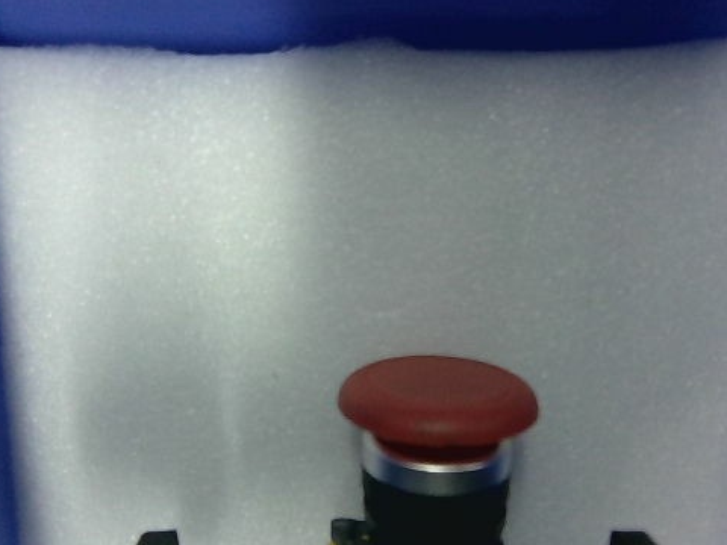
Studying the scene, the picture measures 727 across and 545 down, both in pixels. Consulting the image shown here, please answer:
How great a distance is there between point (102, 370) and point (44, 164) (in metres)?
0.05

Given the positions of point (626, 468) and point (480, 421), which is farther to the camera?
point (626, 468)

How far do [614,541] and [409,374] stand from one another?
54 mm

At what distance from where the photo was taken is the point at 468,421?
0.14 metres

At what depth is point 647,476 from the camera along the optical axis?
0.587 ft

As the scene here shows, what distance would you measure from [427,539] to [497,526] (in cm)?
1.6

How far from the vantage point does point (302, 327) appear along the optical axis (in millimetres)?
172

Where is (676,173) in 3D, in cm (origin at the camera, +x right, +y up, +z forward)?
(7.5, 2.4, 16.9)

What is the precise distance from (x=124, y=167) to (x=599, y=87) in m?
0.11

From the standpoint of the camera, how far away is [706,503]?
0.590 ft

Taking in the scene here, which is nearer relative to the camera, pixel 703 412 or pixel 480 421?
pixel 480 421

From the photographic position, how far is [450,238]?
17.0 cm

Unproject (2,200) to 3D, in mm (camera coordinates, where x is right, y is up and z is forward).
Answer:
(-86, 17, 166)

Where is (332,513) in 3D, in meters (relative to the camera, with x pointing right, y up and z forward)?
(-0.008, -0.062, 0.178)

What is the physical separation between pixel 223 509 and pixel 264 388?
0.03 metres

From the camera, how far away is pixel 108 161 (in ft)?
0.54

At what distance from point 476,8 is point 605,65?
0.113 ft

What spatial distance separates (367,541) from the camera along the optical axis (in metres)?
0.15

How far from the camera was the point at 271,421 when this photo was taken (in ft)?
0.57

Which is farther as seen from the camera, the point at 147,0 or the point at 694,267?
the point at 694,267

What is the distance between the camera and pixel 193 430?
0.575 ft
